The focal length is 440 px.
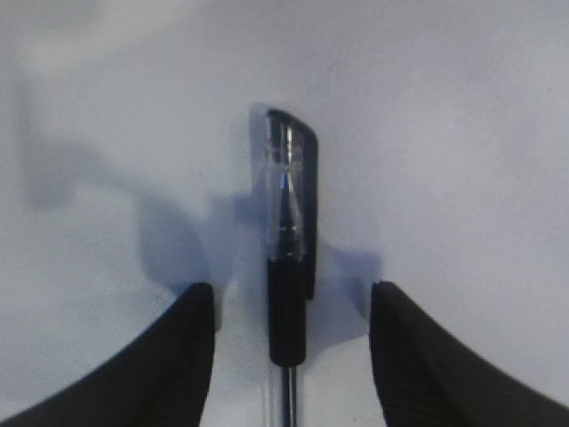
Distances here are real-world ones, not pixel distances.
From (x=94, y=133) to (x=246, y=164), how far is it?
35 millimetres

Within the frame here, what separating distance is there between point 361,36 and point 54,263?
0.091m

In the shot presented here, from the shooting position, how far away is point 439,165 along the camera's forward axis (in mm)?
110

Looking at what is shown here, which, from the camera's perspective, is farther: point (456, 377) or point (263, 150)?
point (263, 150)

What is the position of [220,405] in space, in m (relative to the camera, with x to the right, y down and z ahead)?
(-0.018, 0.058, 0.124)

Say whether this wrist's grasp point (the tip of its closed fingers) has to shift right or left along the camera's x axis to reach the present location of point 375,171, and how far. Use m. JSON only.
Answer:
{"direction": "right", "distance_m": 0.020}

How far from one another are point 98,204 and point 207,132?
1.23 inches

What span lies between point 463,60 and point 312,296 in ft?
0.224

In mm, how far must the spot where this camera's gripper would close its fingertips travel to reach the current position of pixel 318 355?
14

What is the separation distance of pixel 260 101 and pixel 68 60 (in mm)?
42

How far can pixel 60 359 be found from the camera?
0.115m

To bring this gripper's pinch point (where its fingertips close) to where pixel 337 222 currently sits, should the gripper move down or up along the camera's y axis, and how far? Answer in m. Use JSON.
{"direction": "up", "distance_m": 0.026}

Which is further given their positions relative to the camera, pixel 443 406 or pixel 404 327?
pixel 404 327

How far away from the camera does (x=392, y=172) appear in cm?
10.9

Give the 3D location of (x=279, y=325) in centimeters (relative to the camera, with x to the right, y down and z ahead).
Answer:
(-0.1, 3.2, 11.2)

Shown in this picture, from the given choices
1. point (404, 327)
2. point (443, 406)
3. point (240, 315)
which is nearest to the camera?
point (443, 406)

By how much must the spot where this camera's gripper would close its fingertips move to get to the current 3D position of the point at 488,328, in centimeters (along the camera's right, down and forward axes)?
(5.6, 0.5, 0.5)

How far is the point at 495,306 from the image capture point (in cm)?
12.3

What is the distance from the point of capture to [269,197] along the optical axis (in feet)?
0.352

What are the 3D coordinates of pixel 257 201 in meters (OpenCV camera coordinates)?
(-0.007, 0.001, 0.108)

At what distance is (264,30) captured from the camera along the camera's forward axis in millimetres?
97

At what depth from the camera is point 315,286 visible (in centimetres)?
11.6

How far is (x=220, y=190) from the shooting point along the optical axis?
0.106 m

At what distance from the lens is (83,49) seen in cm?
9.5

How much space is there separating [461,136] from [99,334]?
10.5 centimetres

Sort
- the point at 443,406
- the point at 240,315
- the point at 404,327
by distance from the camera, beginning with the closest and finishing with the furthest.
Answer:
the point at 443,406, the point at 404,327, the point at 240,315
